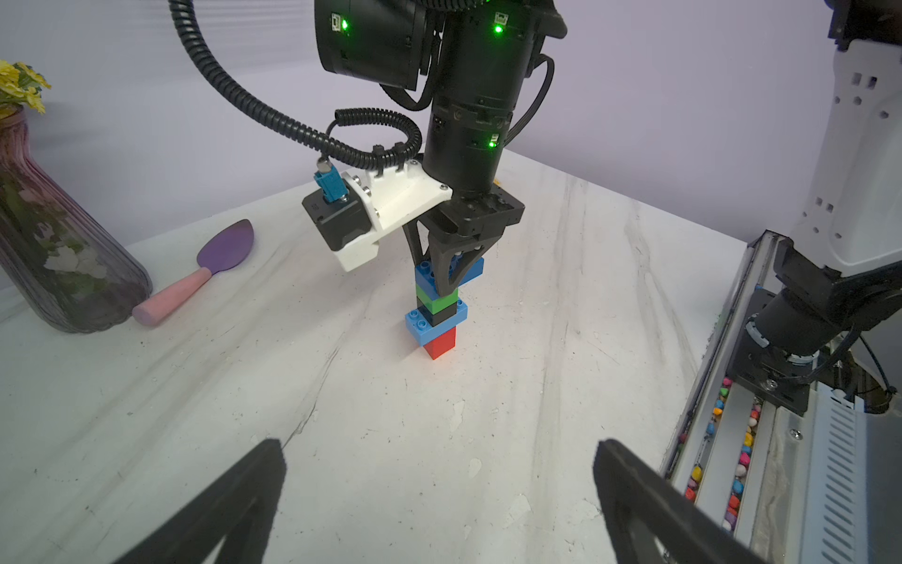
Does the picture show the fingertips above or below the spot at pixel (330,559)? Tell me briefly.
In the picture, the fingertips are above the spot at pixel (330,559).
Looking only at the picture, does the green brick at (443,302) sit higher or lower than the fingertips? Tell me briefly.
The green brick at (443,302) is higher in the picture.
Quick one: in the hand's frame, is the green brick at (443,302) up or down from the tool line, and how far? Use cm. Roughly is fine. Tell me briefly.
It's 7 cm down in the gripper's frame.
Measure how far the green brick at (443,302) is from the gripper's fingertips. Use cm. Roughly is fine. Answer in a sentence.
Measured from the fingertips, the green brick at (443,302) is 22 cm away.
